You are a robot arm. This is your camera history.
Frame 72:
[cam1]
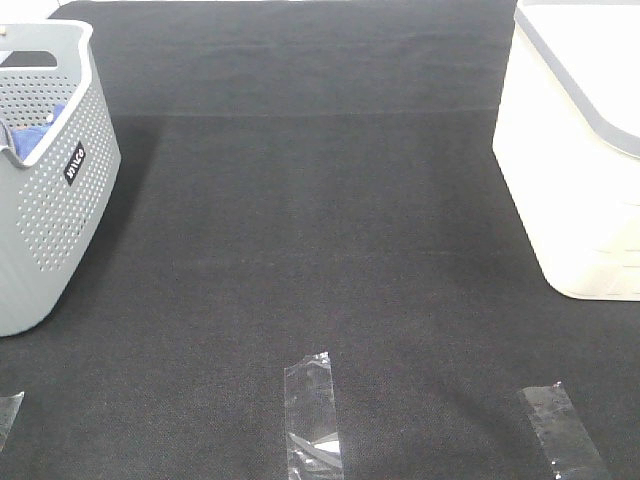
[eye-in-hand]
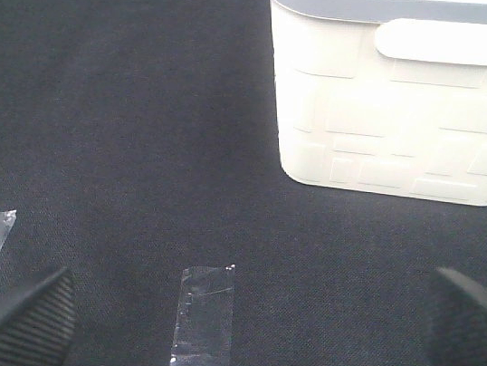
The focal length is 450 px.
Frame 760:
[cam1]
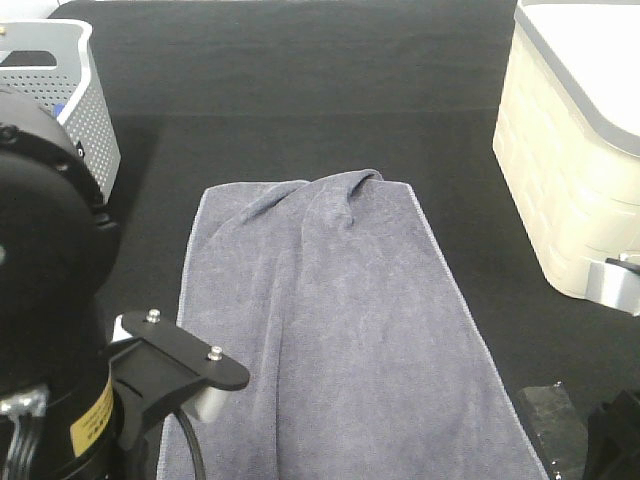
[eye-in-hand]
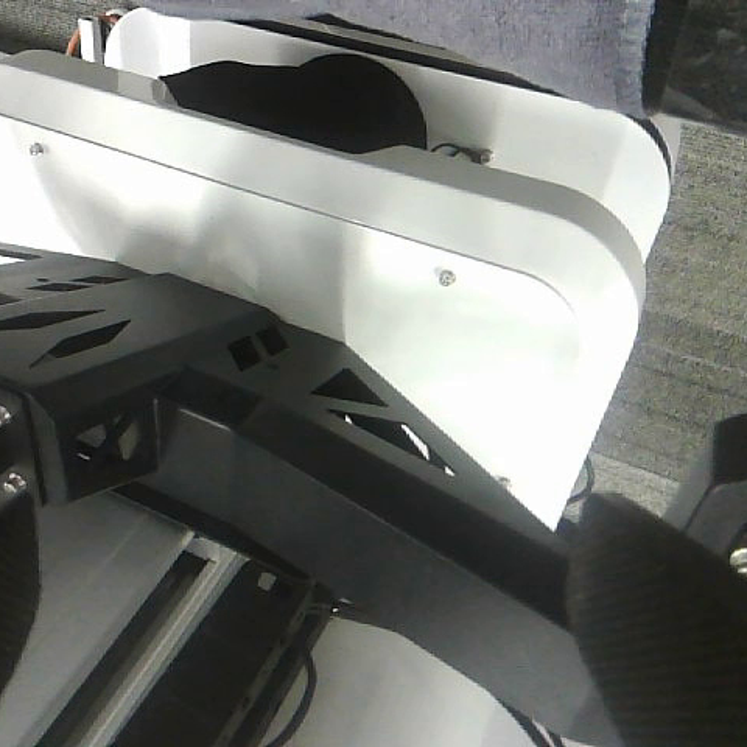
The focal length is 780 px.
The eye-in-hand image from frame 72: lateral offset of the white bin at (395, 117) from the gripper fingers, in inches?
Right: 4.4 inches
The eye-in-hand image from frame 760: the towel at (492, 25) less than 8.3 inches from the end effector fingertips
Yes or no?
Yes
